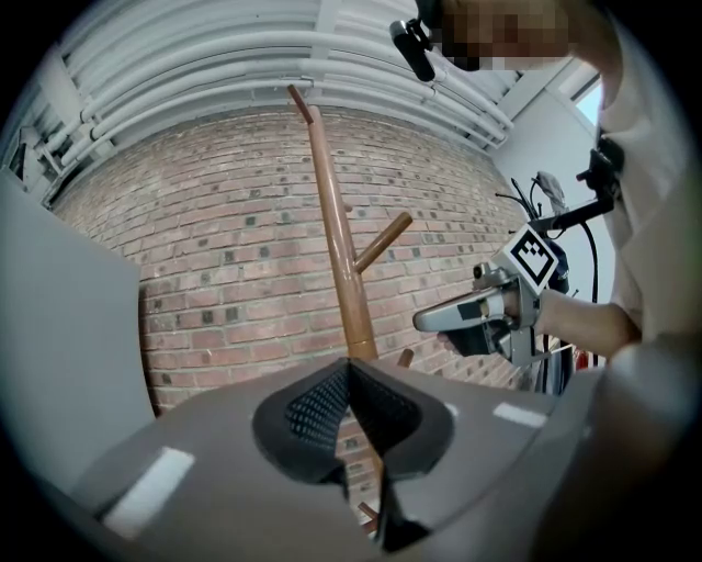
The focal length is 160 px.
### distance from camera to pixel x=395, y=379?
74 millimetres

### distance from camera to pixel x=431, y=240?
650 millimetres

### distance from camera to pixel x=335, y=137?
695 millimetres

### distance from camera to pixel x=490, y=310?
149 millimetres

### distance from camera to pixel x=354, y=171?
650 millimetres

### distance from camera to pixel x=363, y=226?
584 millimetres

